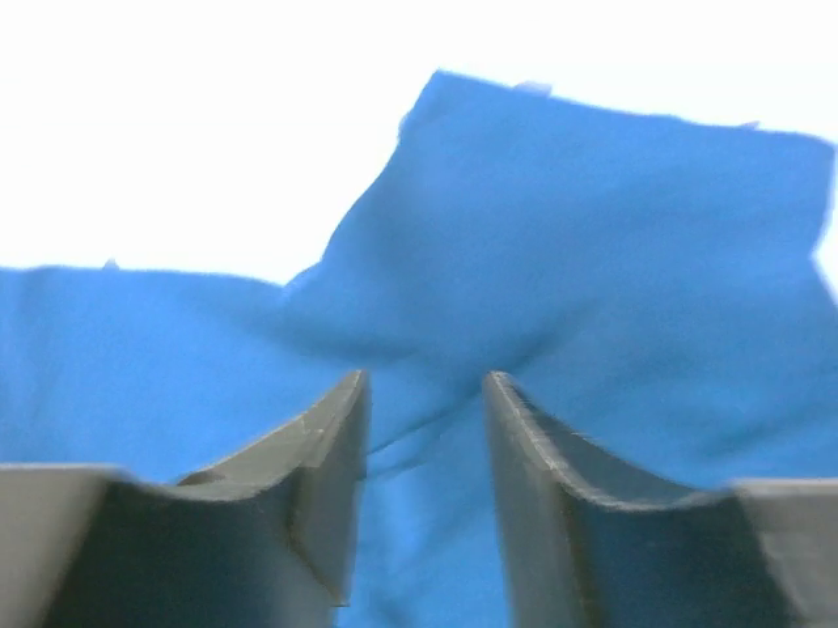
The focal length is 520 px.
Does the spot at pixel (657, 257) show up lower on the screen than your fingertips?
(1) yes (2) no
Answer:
2
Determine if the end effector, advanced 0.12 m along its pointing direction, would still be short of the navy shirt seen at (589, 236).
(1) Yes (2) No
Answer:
2
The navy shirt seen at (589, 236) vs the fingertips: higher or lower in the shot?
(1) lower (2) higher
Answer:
2
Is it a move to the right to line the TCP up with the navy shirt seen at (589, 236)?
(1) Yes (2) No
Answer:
1
